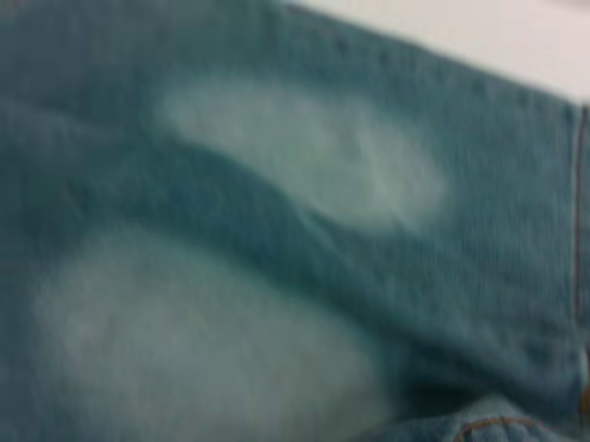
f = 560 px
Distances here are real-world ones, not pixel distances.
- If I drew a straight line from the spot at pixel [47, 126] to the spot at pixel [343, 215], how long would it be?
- 16.7 centimeters
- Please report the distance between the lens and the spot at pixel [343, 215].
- 29.9 centimeters
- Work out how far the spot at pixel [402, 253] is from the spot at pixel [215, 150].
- 11.7 centimeters
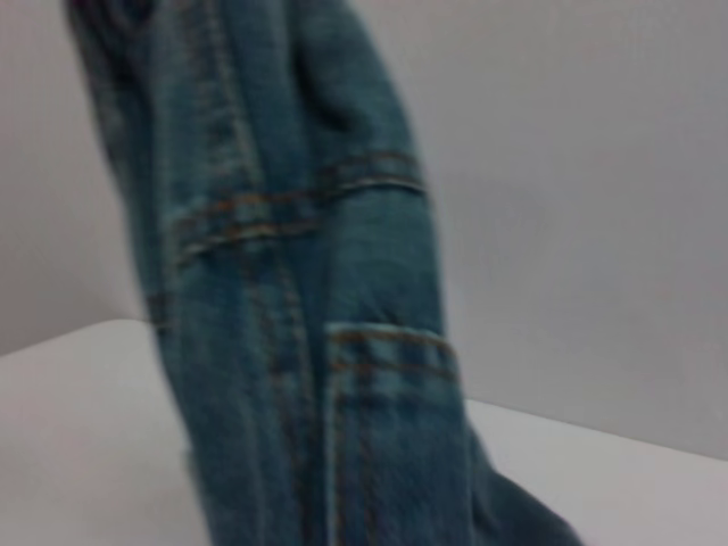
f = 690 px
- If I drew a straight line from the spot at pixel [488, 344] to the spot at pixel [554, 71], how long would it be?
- 16.6 centimeters
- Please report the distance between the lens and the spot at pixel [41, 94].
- 61.7 centimeters
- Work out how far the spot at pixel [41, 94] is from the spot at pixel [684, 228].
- 54.4 centimeters
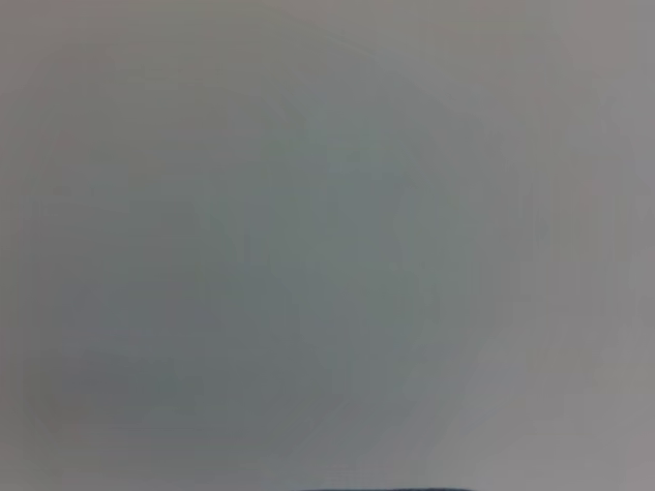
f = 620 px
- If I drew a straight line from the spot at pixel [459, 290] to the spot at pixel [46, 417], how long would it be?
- 28.5 centimeters
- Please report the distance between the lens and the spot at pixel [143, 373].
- 40.9 centimeters
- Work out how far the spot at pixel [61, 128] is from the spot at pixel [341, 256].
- 17.8 centimeters
